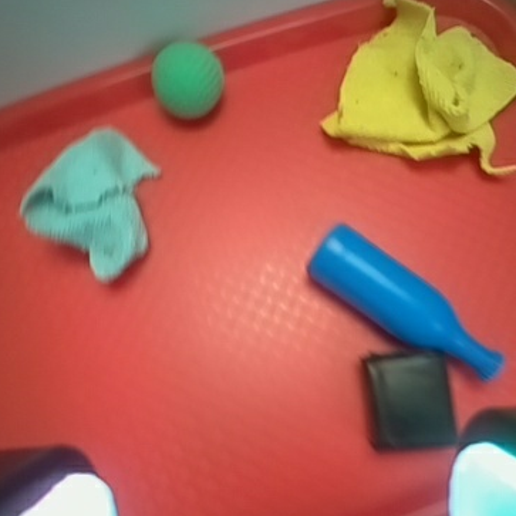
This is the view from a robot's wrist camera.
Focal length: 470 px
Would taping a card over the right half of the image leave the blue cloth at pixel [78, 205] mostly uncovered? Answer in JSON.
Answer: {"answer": "yes"}
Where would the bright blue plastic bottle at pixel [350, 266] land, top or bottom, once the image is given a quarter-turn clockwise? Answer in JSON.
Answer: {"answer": "bottom"}
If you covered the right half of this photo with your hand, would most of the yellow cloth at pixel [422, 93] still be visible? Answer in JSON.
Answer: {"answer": "no"}
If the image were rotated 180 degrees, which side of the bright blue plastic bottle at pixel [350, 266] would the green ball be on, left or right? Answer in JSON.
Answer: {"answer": "right"}
